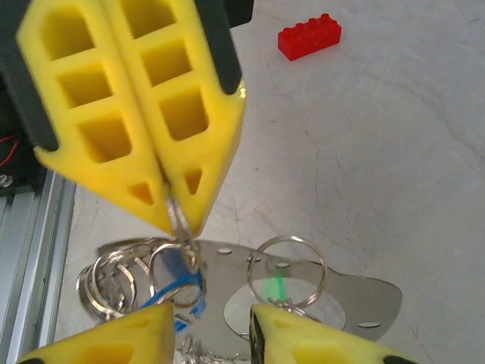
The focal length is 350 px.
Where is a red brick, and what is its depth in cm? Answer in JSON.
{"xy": [309, 38], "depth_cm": 38.2}
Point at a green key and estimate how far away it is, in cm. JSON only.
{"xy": [275, 288], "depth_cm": 25.3}
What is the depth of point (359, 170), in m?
0.299
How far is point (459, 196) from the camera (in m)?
0.271
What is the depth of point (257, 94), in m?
0.371
